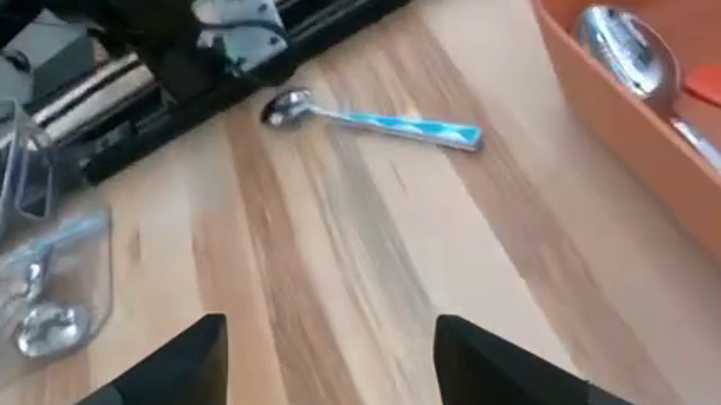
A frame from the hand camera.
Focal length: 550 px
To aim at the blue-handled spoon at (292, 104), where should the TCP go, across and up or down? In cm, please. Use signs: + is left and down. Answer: [0.4, -1.3]
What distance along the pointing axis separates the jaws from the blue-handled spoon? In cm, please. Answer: 32.2
